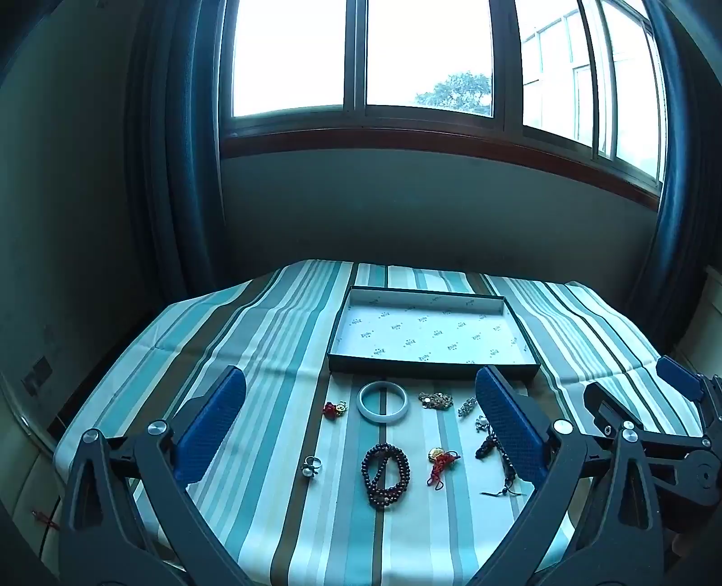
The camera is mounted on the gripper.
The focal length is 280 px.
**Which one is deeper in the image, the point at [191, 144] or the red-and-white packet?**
I can't tell, because I don't see any red-and-white packet.

